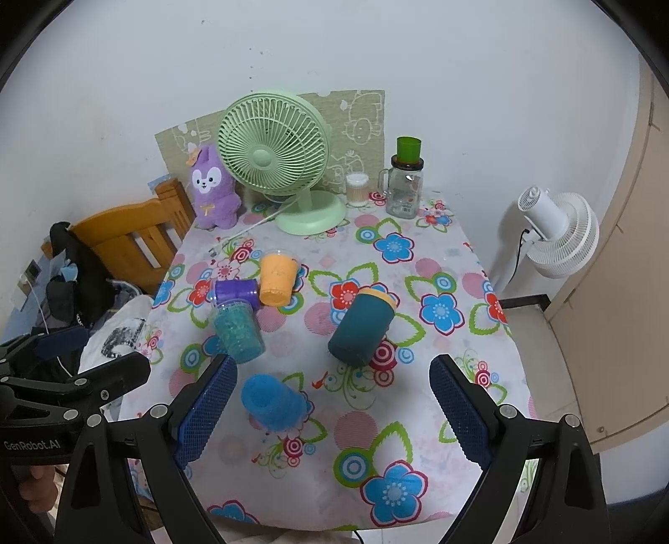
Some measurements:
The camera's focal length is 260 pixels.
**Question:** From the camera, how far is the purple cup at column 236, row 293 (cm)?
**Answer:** 40.3 centimeters.

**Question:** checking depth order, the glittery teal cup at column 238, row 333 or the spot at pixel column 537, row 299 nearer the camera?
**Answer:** The glittery teal cup at column 238, row 333.

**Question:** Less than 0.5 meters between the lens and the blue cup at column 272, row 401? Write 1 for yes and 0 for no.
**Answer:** 1

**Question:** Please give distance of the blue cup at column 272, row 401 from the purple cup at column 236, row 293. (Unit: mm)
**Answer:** 201 millimeters.

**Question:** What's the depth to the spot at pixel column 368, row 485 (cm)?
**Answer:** 25.4 centimeters.

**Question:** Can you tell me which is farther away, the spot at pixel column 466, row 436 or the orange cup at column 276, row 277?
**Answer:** The orange cup at column 276, row 277.

